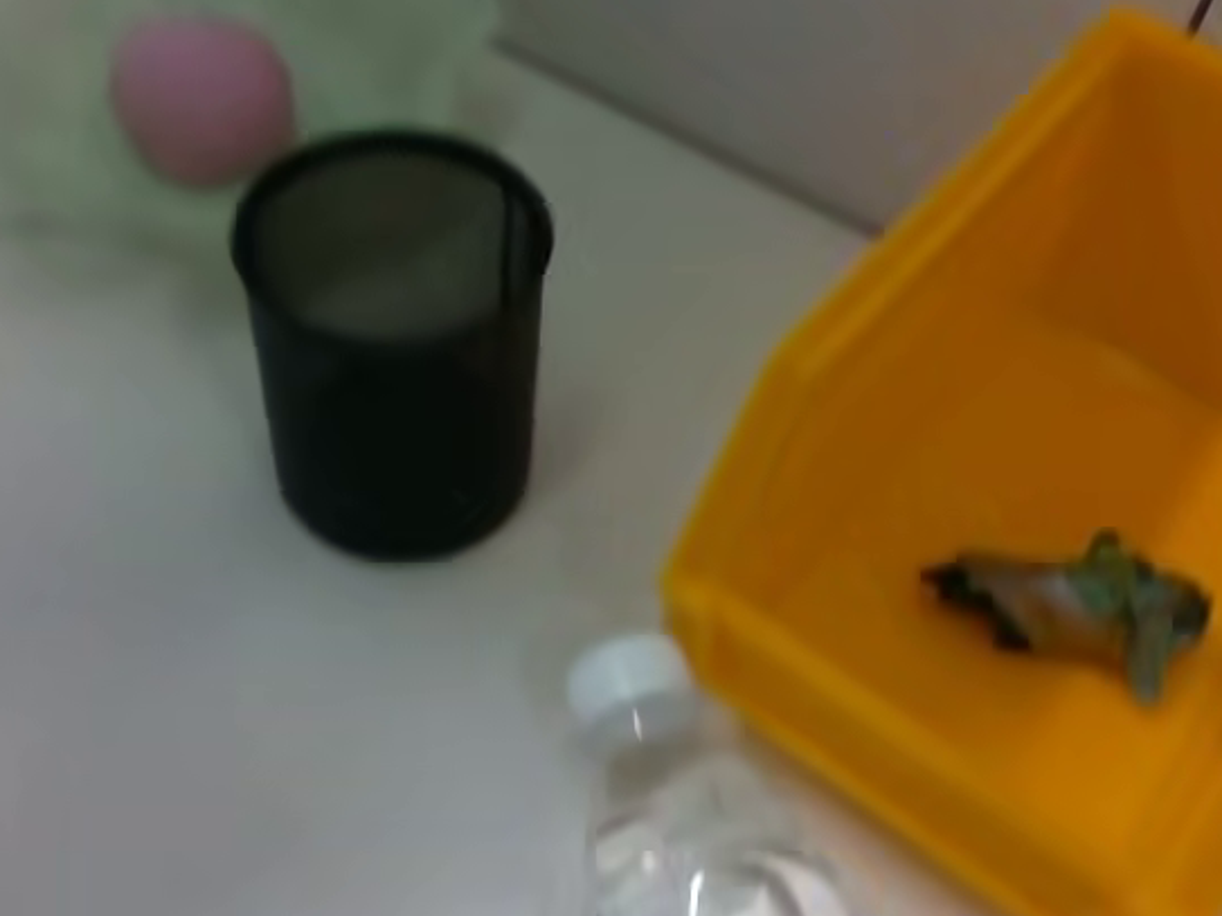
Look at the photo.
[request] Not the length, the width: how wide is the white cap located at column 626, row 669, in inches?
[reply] 0.6 inches
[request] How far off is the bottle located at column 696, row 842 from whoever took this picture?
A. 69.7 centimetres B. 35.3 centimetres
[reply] B
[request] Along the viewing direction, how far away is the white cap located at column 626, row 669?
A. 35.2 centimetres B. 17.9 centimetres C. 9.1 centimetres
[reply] A
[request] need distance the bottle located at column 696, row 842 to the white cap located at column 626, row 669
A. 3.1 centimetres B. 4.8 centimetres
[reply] B
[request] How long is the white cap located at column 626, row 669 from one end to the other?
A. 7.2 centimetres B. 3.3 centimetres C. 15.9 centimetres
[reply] B
